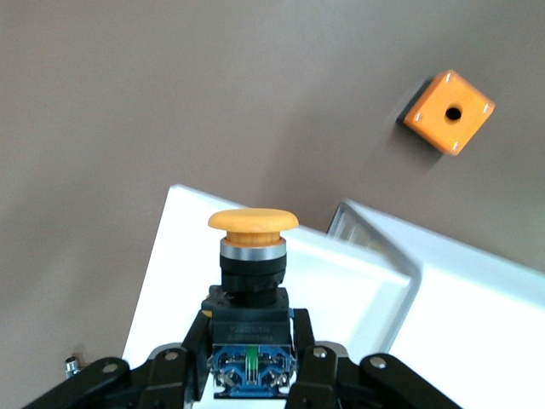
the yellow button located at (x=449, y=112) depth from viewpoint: 42.1 centimeters
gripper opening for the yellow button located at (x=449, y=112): 8.4 centimeters
